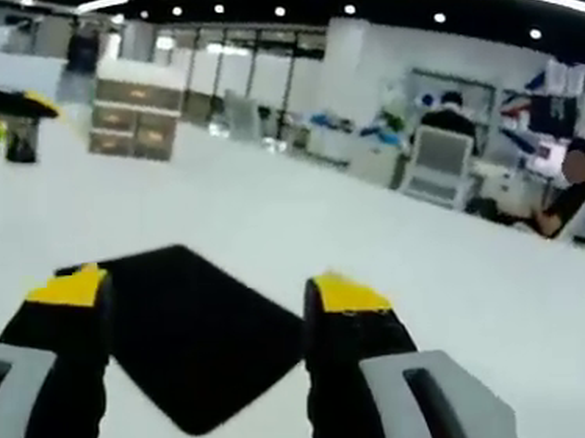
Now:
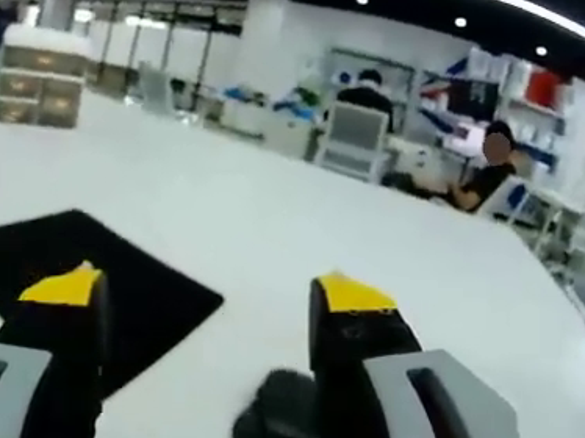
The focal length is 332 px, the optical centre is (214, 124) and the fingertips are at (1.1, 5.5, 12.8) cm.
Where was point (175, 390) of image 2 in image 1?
[275, 422]
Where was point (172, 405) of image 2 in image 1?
[271, 437]
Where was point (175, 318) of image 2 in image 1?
[278, 353]
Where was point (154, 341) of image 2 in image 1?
[258, 377]
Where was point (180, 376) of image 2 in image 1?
[280, 409]
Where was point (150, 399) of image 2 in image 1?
[251, 431]
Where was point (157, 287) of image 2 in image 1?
[263, 323]
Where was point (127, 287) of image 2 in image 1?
[233, 322]
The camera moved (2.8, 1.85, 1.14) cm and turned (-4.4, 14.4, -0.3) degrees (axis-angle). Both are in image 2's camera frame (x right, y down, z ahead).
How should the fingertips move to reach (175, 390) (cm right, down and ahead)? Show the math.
In image 1: (275, 422)
Lens distortion: too large to triangulate
Estimated depth ≈ 19.2 cm
Right of the camera ≈ -2.9 cm
Down from the camera ≈ 20.3 cm
From the fingertips = (right, down, depth) - fingertips = (-2.9, 20.3, 19.2) - (1.1, 5.5, 12.8) = (-4.0, 14.8, 6.4) cm
If I closed now, would that point be between the fingertips? no
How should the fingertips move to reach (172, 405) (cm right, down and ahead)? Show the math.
In image 1: (271, 437)
Lens distortion: too large to triangulate
Estimated depth ≈ 17.6 cm
Right of the camera ≈ -3.0 cm
Down from the camera ≈ 20.6 cm
From the fingertips = (right, down, depth) - fingertips = (-3.0, 20.6, 17.6) - (1.1, 5.5, 12.8) = (-4.1, 15.1, 4.8) cm
If I closed now, would that point be between the fingertips? no
